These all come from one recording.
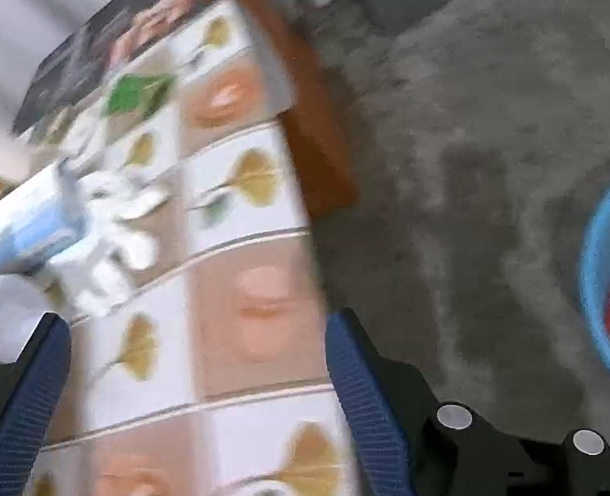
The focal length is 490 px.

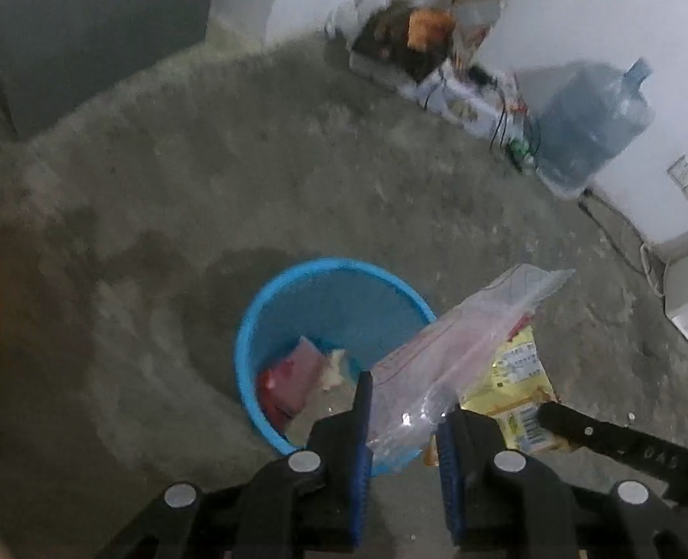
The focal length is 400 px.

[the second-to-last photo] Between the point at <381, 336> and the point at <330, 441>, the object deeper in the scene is the point at <381, 336>.
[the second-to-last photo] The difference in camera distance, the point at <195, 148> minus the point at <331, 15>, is -77.6 centimeters.
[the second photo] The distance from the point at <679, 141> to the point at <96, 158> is 157.9 centimeters.
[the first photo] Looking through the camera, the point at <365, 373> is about 9.5 centimeters away.
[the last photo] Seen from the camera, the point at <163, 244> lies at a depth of 65.7 centimeters.
